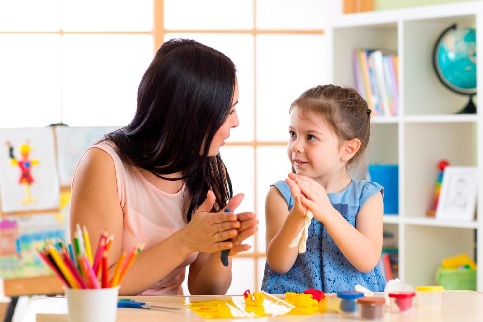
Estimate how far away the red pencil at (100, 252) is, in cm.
210.0
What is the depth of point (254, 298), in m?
2.63
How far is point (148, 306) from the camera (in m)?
2.57
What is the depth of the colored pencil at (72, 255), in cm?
214.7
